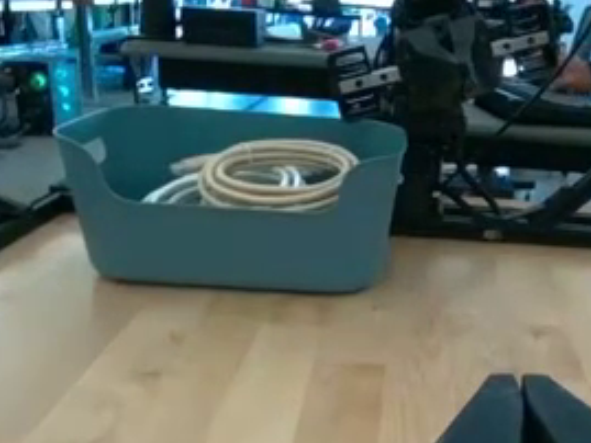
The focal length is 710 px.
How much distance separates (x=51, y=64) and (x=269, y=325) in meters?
5.080

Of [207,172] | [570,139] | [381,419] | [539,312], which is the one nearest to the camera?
[381,419]

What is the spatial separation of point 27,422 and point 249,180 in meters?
0.295

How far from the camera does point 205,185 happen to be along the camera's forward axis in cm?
62.5

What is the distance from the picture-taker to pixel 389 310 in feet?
1.866

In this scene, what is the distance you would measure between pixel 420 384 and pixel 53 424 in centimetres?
21.5

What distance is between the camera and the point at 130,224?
1.933ft

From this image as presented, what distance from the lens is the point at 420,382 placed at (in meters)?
0.457

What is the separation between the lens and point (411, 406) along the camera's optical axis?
16.98 inches

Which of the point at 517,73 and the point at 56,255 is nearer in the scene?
the point at 517,73

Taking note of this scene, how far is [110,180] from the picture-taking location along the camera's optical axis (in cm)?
71.5

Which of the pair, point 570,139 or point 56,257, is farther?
point 570,139

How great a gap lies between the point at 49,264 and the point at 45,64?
16.174 ft

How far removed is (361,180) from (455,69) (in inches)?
4.46

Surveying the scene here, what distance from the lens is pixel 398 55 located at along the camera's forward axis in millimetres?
554

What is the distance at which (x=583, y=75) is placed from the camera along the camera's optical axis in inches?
43.01

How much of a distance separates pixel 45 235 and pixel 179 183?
0.515 ft

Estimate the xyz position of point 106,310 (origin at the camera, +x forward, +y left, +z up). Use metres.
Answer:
(0.574, 0.138, -0.068)

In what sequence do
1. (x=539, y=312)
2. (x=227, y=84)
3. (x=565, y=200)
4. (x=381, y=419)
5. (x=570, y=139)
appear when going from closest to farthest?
(x=381, y=419), (x=539, y=312), (x=565, y=200), (x=570, y=139), (x=227, y=84)

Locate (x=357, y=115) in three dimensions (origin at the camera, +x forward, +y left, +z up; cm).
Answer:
(58.9, -5.2, 8.6)

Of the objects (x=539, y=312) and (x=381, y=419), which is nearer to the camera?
(x=381, y=419)

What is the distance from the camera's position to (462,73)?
0.521 meters

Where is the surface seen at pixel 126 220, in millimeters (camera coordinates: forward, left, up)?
(588, 125, 0)
